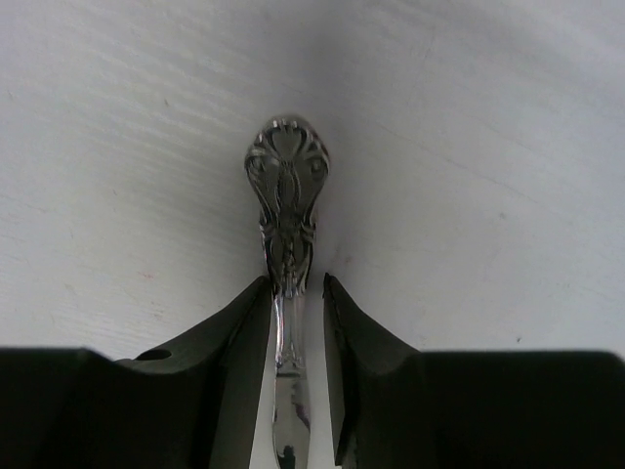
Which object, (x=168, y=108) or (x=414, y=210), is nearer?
(x=168, y=108)

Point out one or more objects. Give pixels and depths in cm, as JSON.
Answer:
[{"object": "silver utensil", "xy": [288, 195], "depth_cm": 12.6}]

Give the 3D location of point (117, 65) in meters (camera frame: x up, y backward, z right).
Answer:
(0.047, -0.102, -0.053)

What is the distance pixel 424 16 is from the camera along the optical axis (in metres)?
0.096

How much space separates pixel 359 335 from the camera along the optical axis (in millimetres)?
86

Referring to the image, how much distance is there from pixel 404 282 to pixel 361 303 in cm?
1.9

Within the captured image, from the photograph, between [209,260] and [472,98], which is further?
[209,260]

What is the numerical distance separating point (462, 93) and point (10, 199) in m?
0.147

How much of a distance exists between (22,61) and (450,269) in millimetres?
149

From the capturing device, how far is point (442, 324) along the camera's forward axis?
0.162 meters

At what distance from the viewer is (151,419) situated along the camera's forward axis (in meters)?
0.049

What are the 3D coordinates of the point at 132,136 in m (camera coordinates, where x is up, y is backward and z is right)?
(0.031, -0.114, -0.054)

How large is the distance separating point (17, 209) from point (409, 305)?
0.147 meters

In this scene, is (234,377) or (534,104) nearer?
(234,377)

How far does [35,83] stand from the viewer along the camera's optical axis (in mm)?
105

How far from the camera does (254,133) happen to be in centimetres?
11.3

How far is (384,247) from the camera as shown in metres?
0.138

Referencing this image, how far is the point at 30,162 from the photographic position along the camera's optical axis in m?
0.118
